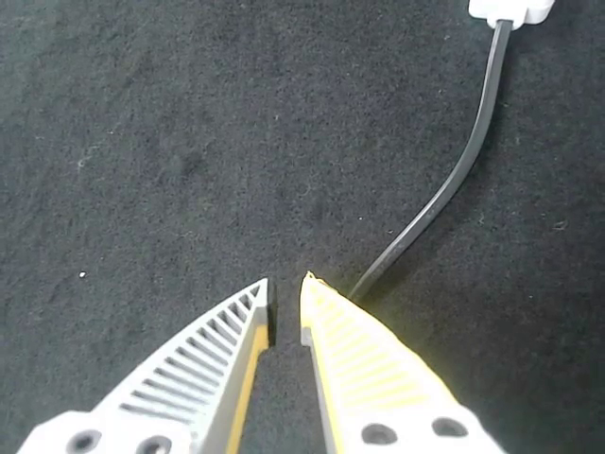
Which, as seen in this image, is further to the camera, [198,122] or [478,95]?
[198,122]

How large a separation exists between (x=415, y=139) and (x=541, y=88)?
0.154 ft

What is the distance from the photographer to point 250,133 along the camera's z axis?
17.9 centimetres

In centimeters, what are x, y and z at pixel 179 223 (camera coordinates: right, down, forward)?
(-4.7, 0.1, 17.7)

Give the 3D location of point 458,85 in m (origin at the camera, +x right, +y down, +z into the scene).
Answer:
(0.063, -0.051, 0.163)

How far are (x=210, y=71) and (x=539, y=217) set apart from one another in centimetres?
14.4

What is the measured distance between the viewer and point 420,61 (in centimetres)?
16.9

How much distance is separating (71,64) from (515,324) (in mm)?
224

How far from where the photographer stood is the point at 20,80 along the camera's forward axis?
218 mm

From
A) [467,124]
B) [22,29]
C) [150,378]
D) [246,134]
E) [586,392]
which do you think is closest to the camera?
[150,378]

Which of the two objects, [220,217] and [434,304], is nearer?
[434,304]

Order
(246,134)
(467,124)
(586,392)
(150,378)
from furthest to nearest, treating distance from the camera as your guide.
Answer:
(246,134)
(467,124)
(586,392)
(150,378)

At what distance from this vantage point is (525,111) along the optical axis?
0.508ft

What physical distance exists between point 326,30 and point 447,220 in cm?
9.5

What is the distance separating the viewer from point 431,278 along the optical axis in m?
0.148

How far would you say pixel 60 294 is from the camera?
18.3 cm

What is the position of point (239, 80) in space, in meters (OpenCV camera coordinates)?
(-0.023, -0.061, 0.187)

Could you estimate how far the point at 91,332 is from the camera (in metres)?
0.175

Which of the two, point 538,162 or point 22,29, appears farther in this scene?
point 22,29

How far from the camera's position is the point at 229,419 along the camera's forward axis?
8.8 centimetres

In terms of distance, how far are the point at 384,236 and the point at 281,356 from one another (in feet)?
0.186

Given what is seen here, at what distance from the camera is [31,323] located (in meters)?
0.183

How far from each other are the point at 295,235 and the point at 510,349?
8.1 cm
